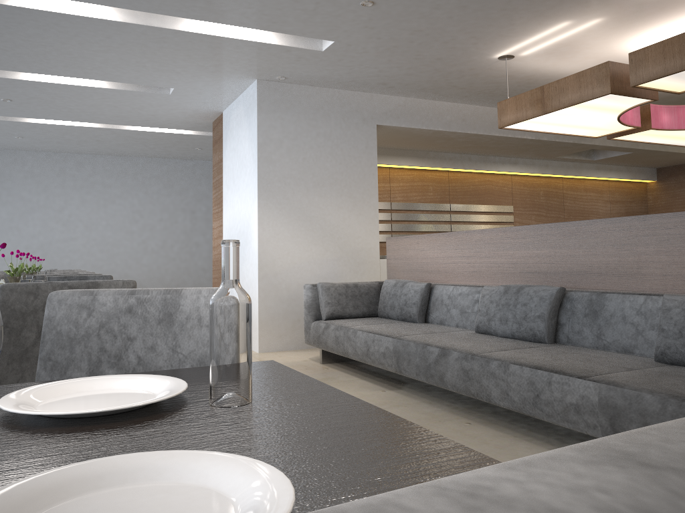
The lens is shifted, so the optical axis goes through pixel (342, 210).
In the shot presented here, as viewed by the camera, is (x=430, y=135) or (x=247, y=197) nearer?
(x=247, y=197)

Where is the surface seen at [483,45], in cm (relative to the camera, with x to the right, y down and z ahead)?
(112, -131, 472)

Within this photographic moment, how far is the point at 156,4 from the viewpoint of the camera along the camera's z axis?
3863 mm

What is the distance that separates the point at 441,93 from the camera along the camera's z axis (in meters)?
6.08

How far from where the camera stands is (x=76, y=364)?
106 centimetres

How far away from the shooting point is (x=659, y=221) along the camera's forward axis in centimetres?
289

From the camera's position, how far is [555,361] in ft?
8.56

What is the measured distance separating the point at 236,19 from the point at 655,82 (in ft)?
9.23

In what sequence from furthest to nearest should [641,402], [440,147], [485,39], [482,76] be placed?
[440,147] → [482,76] → [485,39] → [641,402]

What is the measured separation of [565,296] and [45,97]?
208 inches

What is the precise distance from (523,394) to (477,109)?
450cm

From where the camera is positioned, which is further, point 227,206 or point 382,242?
point 382,242

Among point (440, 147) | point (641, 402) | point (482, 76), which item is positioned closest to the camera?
point (641, 402)

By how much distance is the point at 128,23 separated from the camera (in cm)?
417

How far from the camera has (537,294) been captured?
10.7ft

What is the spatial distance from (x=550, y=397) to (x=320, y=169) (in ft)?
11.9

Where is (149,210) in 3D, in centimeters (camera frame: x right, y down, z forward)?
(-305, 1, 934)

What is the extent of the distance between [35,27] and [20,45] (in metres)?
0.45

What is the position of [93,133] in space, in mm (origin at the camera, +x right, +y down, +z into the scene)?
(-3191, -987, 7595)

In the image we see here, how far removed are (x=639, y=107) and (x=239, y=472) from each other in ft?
17.8

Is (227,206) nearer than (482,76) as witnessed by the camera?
No

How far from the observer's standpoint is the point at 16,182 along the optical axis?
28.1ft

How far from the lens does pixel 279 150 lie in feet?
18.1
